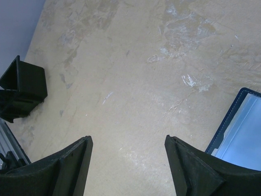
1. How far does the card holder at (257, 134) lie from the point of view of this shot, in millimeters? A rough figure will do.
195
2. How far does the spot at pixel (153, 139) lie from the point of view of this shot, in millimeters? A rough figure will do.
283
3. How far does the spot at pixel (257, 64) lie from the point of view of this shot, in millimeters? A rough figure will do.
216
